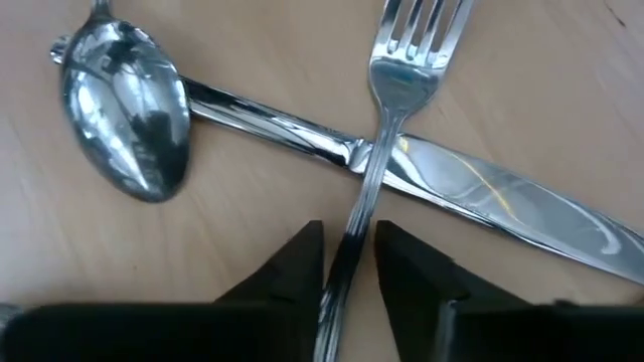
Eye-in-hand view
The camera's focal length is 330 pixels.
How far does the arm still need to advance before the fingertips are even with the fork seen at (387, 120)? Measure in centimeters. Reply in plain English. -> Projected onto the approach axis, the distance from the fingertips to the fork seen at (387, 120) comes to 0.6 cm.
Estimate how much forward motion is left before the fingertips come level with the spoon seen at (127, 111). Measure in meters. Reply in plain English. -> Along the gripper's pointing direction, the spoon seen at (127, 111) lies ahead of the fingertips by 0.009 m.
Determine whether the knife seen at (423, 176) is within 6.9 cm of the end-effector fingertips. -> yes
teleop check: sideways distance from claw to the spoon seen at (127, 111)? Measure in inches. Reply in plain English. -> The arm's lateral step to align the jaws with the spoon seen at (127, 111) is 2.8 in to the left.
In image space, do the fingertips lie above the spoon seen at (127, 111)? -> No.
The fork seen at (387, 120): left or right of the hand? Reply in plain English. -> To center on the fork seen at (387, 120), the arm must translate right.
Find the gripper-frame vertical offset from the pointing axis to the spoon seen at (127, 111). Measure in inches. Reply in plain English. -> The up/down offset of the spoon seen at (127, 111) from the tool axis, in gripper coordinates, is 1.6 in up.
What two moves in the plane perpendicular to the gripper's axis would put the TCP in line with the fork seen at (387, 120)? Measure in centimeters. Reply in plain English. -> To line the gripper up with the fork seen at (387, 120) in its own frame, it should move 1.1 cm to the right and 3.8 cm up.
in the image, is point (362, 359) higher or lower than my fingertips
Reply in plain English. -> Point (362, 359) is lower in the image.
